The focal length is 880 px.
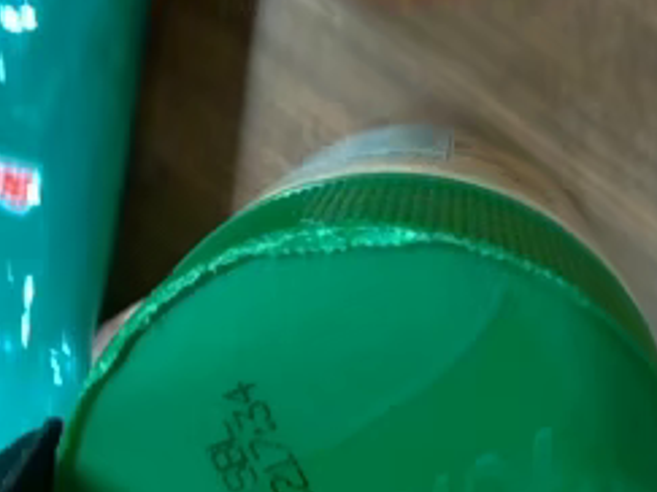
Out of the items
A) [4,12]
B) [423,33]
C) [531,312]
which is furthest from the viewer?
[423,33]

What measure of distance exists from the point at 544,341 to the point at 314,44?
95 millimetres

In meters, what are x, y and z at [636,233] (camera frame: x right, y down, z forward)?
(0.057, -0.002, 0.158)

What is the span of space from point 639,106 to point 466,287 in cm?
8.9

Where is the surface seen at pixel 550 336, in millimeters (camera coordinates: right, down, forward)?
(20, 8, 80)

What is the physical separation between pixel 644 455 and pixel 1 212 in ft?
0.34

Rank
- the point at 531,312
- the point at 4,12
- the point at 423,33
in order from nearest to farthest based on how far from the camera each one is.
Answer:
the point at 531,312
the point at 4,12
the point at 423,33

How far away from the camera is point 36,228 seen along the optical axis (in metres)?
0.14

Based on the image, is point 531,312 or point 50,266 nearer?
point 531,312

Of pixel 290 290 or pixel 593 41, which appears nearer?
pixel 290 290

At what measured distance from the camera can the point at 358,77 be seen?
0.526ft

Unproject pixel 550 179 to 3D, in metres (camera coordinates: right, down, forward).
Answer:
(0.041, -0.012, 0.158)

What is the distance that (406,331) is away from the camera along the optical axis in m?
0.08

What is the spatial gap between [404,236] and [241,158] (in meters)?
0.09

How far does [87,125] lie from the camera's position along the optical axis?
0.452ft

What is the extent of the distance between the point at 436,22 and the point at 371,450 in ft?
0.31

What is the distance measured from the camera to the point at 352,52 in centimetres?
15.9

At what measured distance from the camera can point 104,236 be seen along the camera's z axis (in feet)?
0.48

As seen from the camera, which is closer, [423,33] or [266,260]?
[266,260]

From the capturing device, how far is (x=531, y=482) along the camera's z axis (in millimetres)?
84

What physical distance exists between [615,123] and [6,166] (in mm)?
103

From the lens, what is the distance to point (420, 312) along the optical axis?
0.268 ft

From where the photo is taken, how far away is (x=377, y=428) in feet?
0.28
